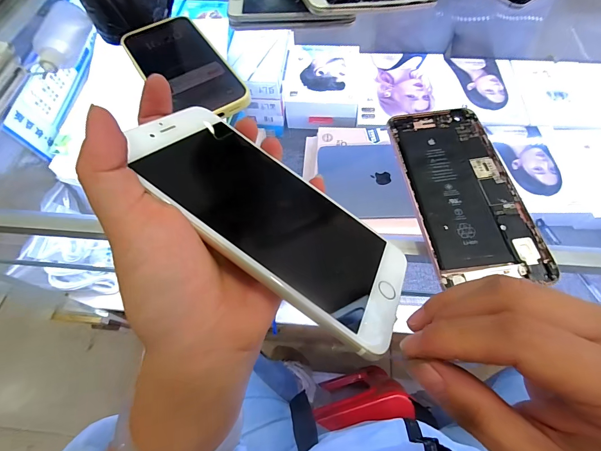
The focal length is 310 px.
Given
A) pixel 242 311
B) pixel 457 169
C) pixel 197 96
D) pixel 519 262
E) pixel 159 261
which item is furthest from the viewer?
pixel 197 96

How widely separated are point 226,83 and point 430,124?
7.30 inches

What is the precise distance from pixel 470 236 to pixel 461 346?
119 millimetres

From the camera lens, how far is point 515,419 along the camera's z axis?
110 mm

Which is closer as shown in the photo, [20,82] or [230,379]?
[230,379]

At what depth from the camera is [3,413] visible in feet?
3.876

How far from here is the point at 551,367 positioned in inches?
3.75

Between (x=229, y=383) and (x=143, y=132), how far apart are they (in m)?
0.127

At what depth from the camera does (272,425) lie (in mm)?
461

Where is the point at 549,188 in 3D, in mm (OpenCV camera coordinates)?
(391, -58, 480)

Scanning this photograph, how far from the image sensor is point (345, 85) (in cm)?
59.0

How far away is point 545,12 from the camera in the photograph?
0.598 metres

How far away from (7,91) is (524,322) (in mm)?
415

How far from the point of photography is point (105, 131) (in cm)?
11.8

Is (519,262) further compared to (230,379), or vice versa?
(519,262)

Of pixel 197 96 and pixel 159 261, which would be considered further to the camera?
pixel 197 96

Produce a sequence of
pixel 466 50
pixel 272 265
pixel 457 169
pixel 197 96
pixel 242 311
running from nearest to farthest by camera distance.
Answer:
pixel 242 311 < pixel 457 169 < pixel 197 96 < pixel 466 50 < pixel 272 265

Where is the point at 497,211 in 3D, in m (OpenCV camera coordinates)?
(0.142, -0.010, 0.220)

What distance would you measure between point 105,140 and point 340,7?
0.282 metres

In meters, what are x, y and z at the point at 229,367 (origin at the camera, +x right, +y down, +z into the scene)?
(-0.033, 0.065, 0.145)

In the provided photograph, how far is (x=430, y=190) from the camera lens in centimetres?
22.7

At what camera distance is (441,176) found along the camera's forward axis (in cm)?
23.1

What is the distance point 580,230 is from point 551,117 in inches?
8.42
